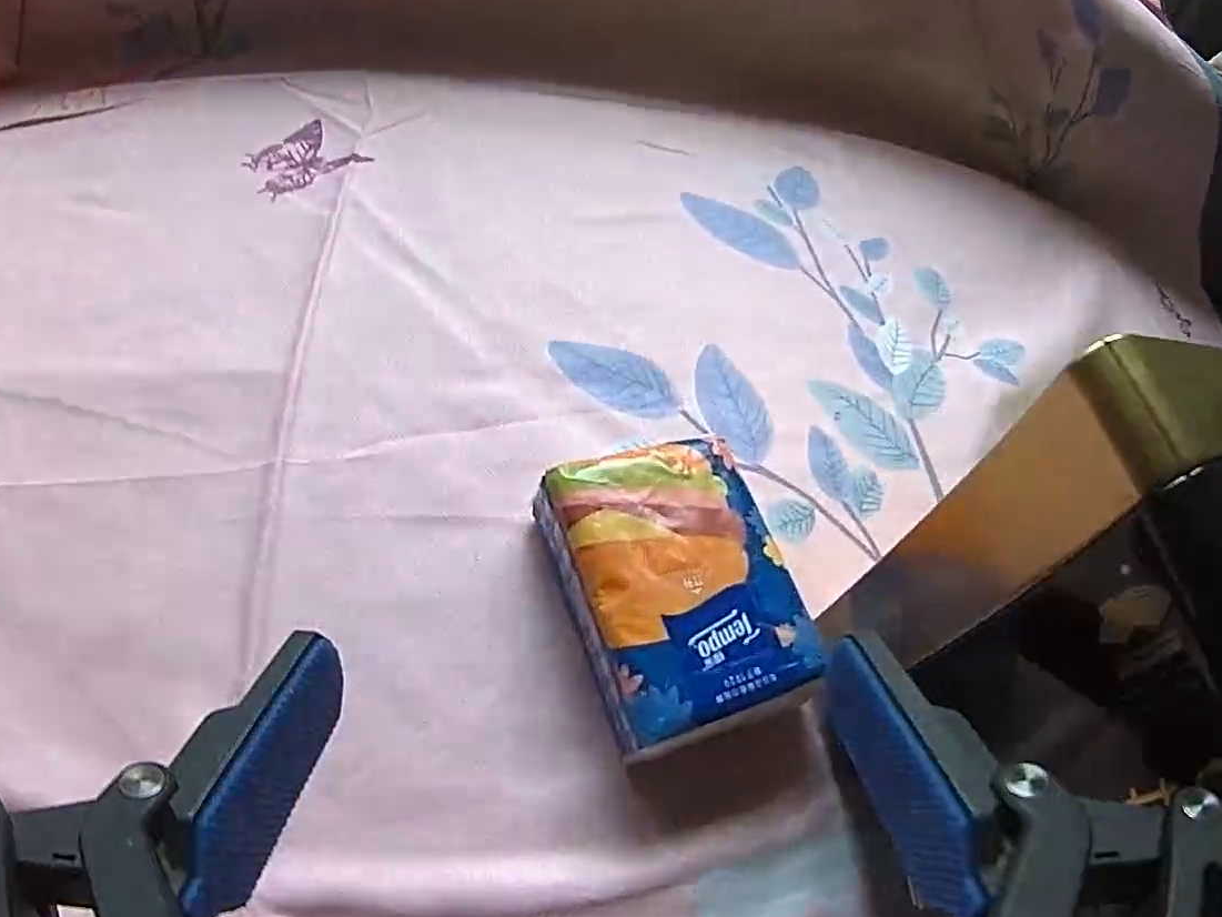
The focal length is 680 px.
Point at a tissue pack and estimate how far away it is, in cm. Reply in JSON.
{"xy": [676, 603], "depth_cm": 14.3}
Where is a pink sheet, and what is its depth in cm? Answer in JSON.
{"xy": [148, 396], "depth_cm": 17.3}
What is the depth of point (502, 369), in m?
0.203
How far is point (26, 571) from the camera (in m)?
0.135
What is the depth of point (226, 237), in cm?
21.4
